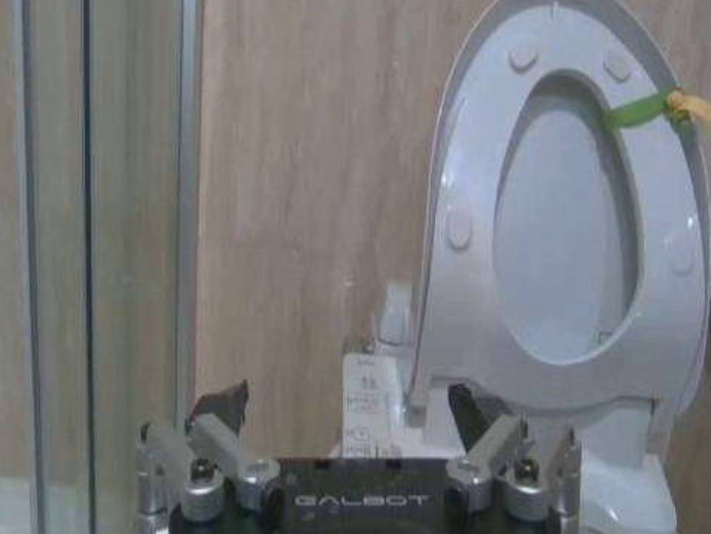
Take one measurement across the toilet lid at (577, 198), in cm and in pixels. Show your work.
Real size: about 37.6 cm
Edge pixels: (429, 185), (706, 210)
Size in pixels = sqrt((706 - 429)^2 + (210 - 185)^2) = 278 px
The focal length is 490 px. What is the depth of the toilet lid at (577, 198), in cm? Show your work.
Distance from the camera = focal length * real size / size in pixels = 490 * 37.6 / 278 = 66.3 cm
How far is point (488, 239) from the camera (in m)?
0.651
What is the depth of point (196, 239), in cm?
95.7
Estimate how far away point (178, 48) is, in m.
0.914
